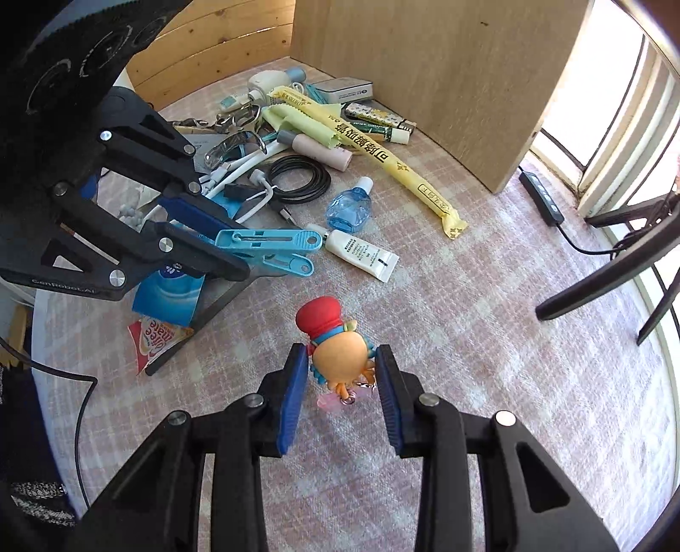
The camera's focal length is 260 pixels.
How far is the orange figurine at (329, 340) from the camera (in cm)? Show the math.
Real span ≈ 4.4 cm
Edges: (305, 304), (357, 381)
Span in pixels = √((357 - 305)² + (381 - 304)²) = 93 px
Distance from the camera = focal length · real span / span in pixels = 260 · 4.4 / 93 = 12.3 cm
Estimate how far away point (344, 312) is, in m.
0.168
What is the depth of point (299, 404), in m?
0.093
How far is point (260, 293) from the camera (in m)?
0.177
